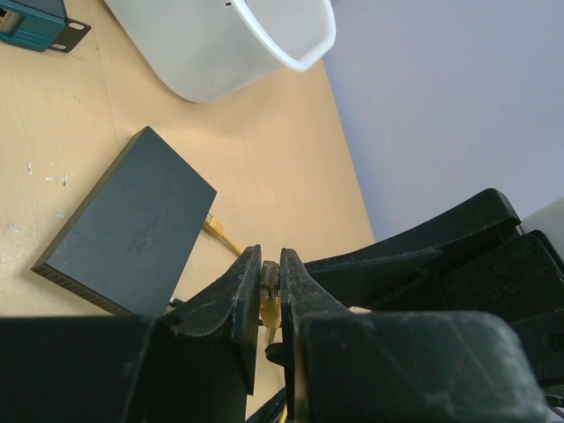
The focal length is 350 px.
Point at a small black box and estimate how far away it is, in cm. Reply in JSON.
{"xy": [120, 253], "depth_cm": 26.9}
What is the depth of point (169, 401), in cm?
4.0
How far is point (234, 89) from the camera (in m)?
0.387
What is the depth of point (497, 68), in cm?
67.3
